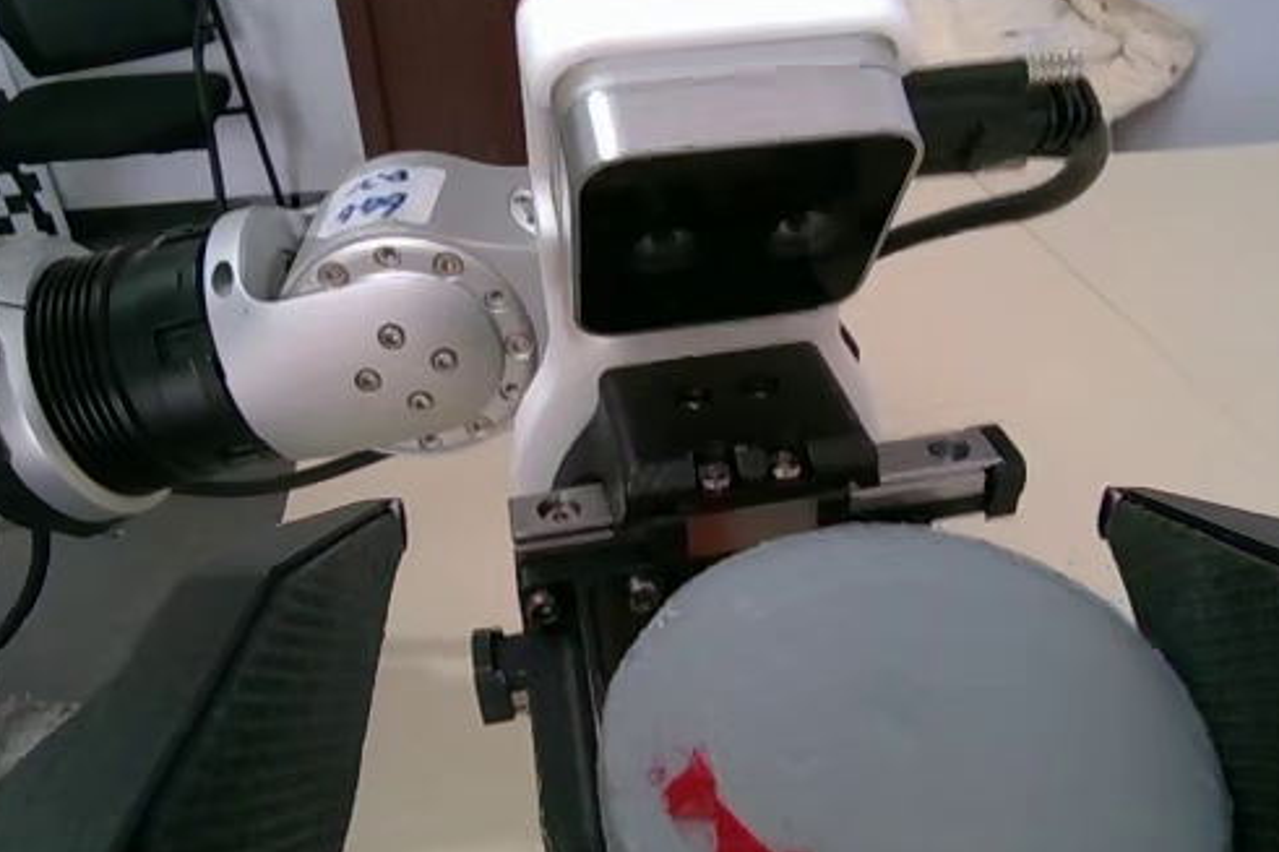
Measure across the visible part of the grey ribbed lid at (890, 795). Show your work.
True size ≈ 4.6 cm
Edge pixels: (600, 795), (1225, 795)
Size in the image = 1225 - 600 = 625 px
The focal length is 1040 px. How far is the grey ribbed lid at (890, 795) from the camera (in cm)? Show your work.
Depth = focal length * true size / size in the image = 1040 * 4.6 / 625 = 7.7 cm
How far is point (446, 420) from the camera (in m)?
0.229
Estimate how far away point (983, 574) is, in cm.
9.2
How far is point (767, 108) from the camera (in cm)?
10.9
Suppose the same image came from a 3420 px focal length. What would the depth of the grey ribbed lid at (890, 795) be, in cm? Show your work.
Depth = focal length * true size / size in the image = 3420 * 4.6 / 625 = 25.2 cm
